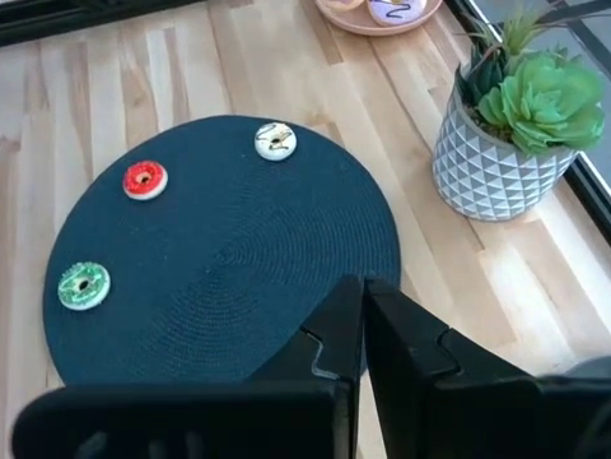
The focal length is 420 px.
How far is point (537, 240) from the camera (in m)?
0.445
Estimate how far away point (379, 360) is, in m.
0.086
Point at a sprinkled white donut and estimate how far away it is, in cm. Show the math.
Position in the image: (275, 139)
Edges: (255, 141), (295, 141)
Size in the image = 295 - 255 = 40 px
Actual size ≈ 4.9 cm
Depth = focal length × actual size / size in the image = 420 × 4.9 / 40 = 51.5 cm
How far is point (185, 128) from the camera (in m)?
0.525
